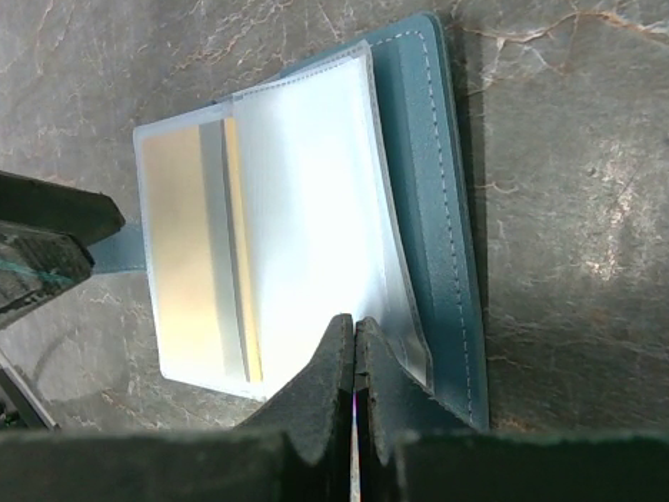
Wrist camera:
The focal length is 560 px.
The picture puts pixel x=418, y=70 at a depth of 4.9 inches.
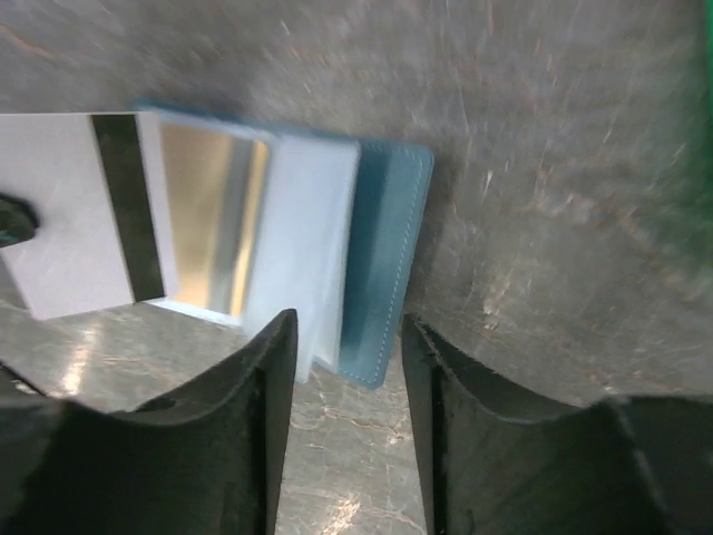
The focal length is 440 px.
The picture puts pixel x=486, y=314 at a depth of 7.9 inches.
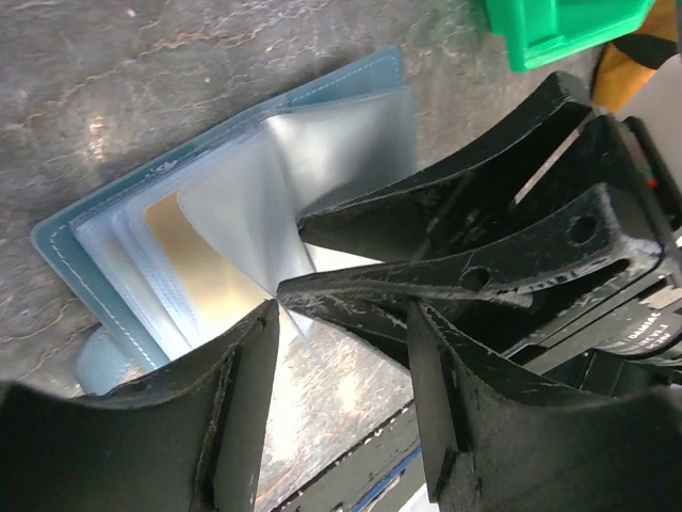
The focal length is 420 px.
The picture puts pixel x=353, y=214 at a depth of 7.0 inches.
